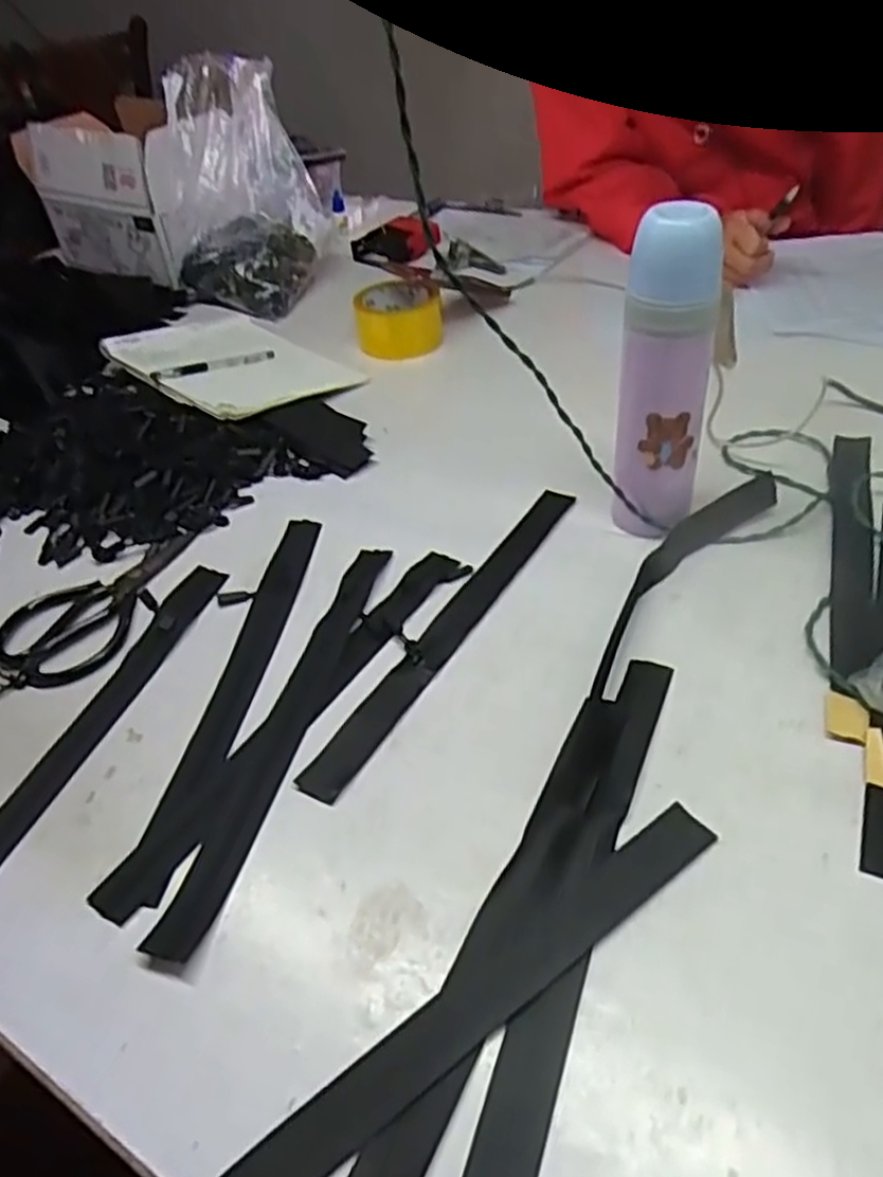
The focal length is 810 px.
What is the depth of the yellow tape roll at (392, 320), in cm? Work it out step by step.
Opposite edges: (354, 320), (443, 320)
Real size ~ 10.7 cm
Apparent size = 443 - 354 = 89 px
Distance = focal length * real size / apparent size = 810 * 10.7 / 89 = 97.4 cm
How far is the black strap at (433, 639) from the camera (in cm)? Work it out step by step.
Opposite edges: (568, 497), (310, 796)
Real size ~ 30.2 cm
Apparent size = sqrt((568 - 310)**2 + (796 - 497)**2) = 395 px
Distance = focal length * real size / apparent size = 810 * 30.2 / 395 = 61.9 cm
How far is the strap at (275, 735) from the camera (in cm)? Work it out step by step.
Opposite edges: (387, 552), (160, 965)
Real size ~ 32.9 cm
Apparent size = sqrt((387 - 160)**2 + (965 - 552)**2) = 471 px
Distance = focal length * real size / apparent size = 810 * 32.9 / 471 = 56.6 cm
